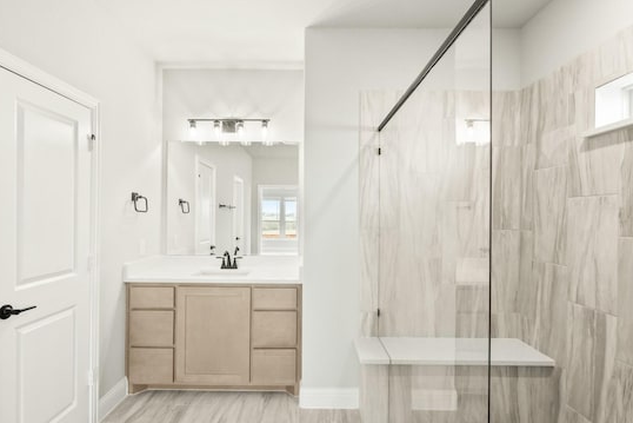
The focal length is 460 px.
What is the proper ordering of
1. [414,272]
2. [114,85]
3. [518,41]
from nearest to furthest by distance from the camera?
[518,41] < [414,272] < [114,85]

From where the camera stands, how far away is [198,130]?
13.5 ft

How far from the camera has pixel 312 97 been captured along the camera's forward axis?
11.0 feet

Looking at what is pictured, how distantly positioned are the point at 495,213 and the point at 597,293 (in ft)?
1.09

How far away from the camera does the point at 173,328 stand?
3481mm

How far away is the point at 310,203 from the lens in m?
3.33

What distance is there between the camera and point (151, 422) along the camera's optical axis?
305 cm

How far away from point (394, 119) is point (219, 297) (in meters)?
1.84

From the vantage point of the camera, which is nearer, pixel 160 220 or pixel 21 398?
pixel 21 398

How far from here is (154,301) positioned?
349cm

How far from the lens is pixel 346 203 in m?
3.33

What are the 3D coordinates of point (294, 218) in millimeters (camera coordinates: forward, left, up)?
(4028, 189, -62)

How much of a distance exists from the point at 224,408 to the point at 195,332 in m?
0.58

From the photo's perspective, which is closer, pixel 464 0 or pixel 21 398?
pixel 21 398

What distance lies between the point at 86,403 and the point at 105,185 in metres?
1.38

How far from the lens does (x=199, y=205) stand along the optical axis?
4115 millimetres

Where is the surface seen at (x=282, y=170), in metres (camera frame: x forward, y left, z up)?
(4.02, 0.29, 0.36)

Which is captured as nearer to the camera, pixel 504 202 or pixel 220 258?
pixel 504 202

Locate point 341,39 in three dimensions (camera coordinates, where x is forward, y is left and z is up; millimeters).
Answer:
(3343, -185, 1249)

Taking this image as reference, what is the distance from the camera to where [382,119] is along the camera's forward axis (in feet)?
10.7

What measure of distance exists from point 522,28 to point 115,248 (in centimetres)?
302

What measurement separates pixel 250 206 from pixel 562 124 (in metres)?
3.24

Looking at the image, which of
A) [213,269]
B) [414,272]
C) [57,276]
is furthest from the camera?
[213,269]
